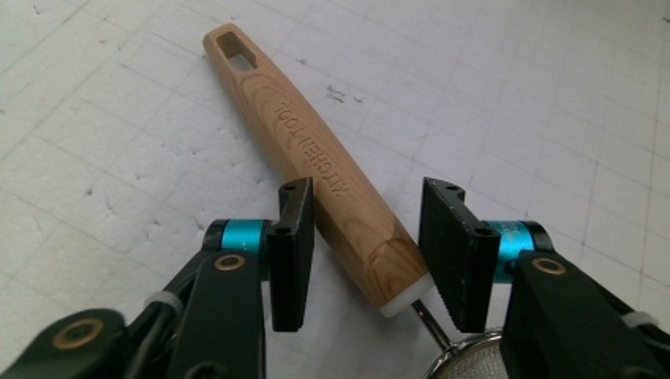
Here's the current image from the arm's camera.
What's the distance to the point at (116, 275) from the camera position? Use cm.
10.1cm

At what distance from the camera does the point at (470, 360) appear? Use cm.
8.7cm

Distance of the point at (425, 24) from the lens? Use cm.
16.5cm

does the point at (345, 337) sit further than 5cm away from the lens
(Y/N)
Y

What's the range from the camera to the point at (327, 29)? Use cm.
15.7cm

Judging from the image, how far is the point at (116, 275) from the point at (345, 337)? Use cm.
7.1cm

